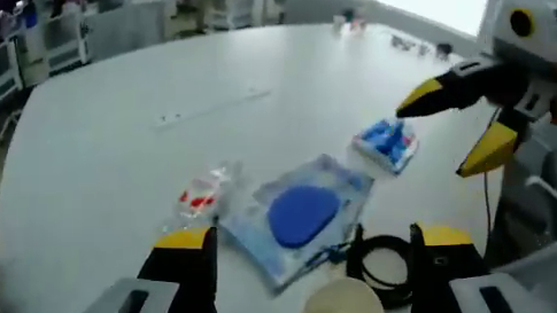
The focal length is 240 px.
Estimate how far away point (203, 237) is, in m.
0.09
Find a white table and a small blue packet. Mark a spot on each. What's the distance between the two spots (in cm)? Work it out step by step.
White table: pixel (123, 140), depth ~ 37.3 cm
Small blue packet: pixel (384, 141), depth ~ 45.5 cm
Gap in the image plane ~ 50.4 cm
Depth gap = 45.5 - 37.3 = 8.2 cm
Total distance = sqrt(gap in the image plane**2 + depth gap**2) = sqrt(50.4**2 + 8.2**2) = 51.1 cm
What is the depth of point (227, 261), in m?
0.24
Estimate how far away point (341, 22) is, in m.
1.37
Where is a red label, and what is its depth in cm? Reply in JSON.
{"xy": [199, 197], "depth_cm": 25.2}
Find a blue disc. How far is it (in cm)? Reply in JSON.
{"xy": [301, 216], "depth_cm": 30.6}
